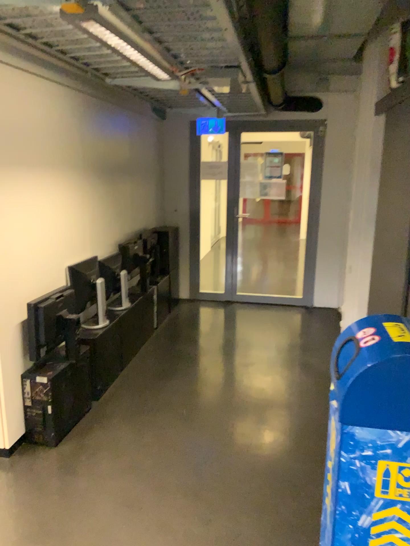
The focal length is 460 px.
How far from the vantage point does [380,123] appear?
3357mm

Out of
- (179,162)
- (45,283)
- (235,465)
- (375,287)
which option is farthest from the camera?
(179,162)

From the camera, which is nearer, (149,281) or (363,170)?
(363,170)

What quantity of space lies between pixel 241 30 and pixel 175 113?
2735 millimetres

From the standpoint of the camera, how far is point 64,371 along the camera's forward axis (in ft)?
8.76

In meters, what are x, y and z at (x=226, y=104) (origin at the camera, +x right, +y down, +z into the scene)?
(0.20, -1.44, 4.03)

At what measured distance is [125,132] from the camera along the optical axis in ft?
13.3

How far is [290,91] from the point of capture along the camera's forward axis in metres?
4.31

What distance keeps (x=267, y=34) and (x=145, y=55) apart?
2.03ft

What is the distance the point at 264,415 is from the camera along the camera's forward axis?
297 centimetres

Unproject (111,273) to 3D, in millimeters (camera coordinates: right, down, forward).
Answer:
(-733, 47, 3600)

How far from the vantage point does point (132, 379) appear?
3447 millimetres

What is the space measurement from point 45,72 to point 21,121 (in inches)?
15.2

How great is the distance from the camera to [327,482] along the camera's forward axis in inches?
61.3

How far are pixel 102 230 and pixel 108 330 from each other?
80cm

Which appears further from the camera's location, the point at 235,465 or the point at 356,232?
the point at 356,232

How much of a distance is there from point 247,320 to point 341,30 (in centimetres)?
288

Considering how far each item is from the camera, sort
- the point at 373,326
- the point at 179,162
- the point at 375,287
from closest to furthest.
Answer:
the point at 373,326 → the point at 375,287 → the point at 179,162

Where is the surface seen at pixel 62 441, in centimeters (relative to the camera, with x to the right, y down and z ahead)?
(-82, 101, 265)

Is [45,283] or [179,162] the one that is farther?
[179,162]

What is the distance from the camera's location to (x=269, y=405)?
3.11 meters

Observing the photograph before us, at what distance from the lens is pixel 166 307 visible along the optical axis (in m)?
4.97

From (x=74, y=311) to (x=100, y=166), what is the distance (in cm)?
116
